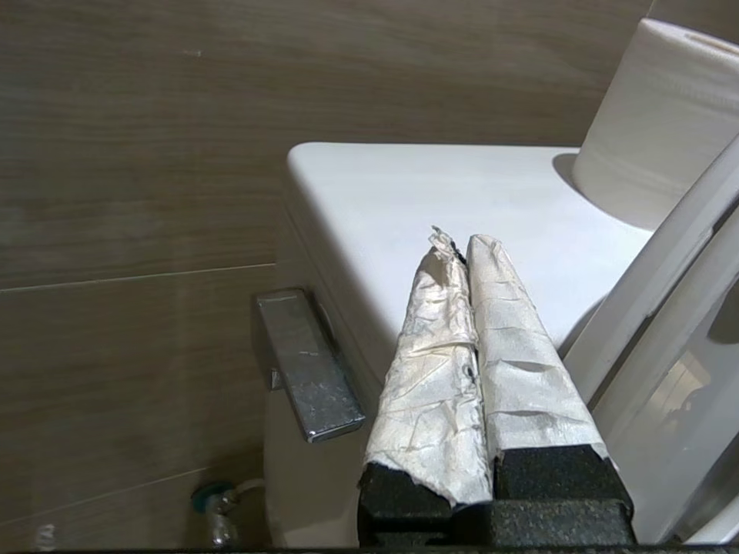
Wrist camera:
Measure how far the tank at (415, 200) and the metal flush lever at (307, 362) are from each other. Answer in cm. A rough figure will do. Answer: approx. 10 centimeters
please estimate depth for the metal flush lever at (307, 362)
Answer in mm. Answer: approx. 212 millimeters
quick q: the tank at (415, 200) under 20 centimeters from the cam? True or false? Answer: false
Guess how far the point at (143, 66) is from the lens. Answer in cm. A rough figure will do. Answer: approx. 31 centimeters
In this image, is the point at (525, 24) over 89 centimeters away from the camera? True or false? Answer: false
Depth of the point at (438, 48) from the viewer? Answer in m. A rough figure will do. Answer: approx. 0.39 meters
